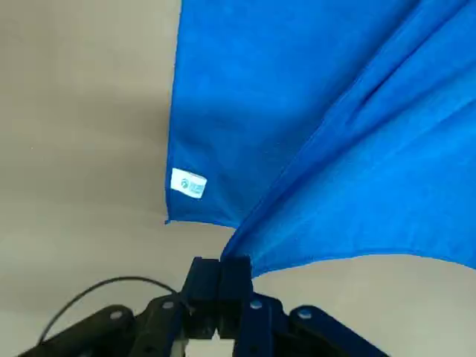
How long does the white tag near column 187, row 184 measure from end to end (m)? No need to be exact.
Roughly 0.03 m at its longest.

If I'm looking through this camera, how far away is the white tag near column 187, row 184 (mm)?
Around 282 mm.

